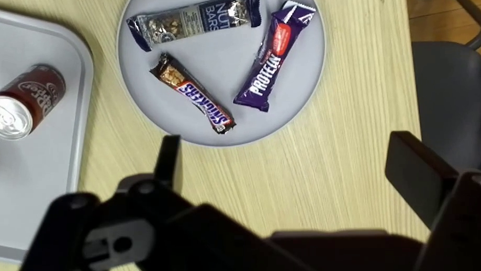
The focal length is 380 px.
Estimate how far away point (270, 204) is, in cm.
60.2
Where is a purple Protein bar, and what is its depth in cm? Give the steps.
Position in the image: (291, 18)
Opposite edges: (248, 105), (298, 3)
Apparent size = sqrt((298 - 248)^2 + (105 - 3)^2) = 114 px
Physical size: about 14.3 cm
Depth = focal length * physical size / apparent size = 380 * 14.3 / 114 = 47.7 cm
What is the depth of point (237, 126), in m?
0.540
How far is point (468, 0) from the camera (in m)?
0.912
